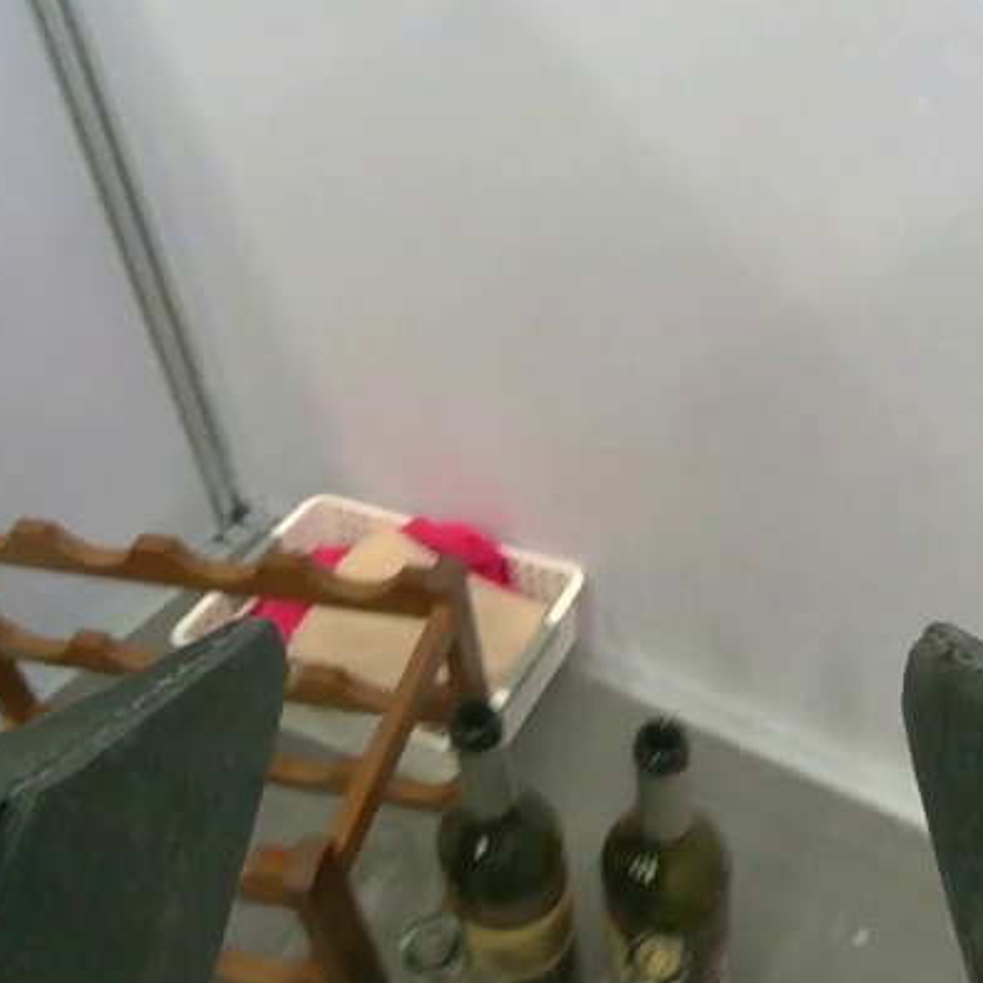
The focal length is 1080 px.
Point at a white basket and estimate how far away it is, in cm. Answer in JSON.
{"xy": [331, 520], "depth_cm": 102.4}
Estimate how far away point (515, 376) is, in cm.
82.9
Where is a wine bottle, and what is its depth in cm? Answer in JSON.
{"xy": [500, 835], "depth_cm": 59.4}
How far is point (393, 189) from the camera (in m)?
0.785
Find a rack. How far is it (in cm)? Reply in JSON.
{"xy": [294, 877], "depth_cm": 51.4}
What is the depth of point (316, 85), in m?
0.765
